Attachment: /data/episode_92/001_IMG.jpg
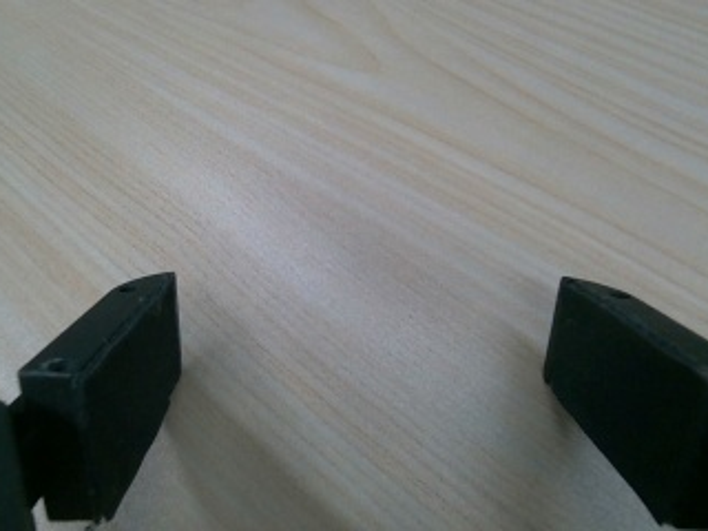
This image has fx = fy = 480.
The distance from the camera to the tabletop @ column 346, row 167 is 13.0 centimeters.
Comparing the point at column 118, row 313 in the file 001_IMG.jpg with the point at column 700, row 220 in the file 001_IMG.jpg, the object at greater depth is the point at column 700, row 220 in the file 001_IMG.jpg.
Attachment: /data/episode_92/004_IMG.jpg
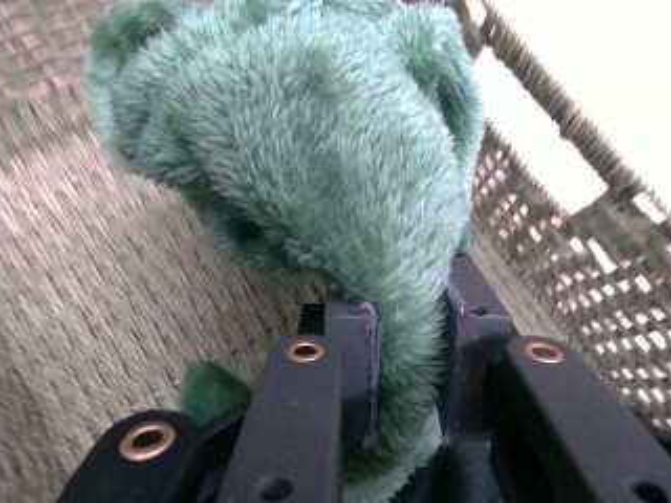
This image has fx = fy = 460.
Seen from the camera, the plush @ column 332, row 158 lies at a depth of 8.0 centimeters.
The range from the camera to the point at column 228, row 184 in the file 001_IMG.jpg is 12.5 centimeters.
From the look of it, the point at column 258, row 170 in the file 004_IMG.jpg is 8.2 centimeters from the camera.
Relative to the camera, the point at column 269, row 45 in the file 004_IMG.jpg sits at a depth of 8.4 centimeters.
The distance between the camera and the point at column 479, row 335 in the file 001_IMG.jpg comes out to 10.9 centimeters.
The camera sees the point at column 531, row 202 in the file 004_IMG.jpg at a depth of 21.8 centimeters.
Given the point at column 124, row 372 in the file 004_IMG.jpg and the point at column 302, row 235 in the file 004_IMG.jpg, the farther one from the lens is the point at column 124, row 372 in the file 004_IMG.jpg.
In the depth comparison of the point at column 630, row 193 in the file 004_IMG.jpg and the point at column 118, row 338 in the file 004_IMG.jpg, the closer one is the point at column 630, row 193 in the file 004_IMG.jpg.
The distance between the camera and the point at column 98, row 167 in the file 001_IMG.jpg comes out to 12.5 centimeters.
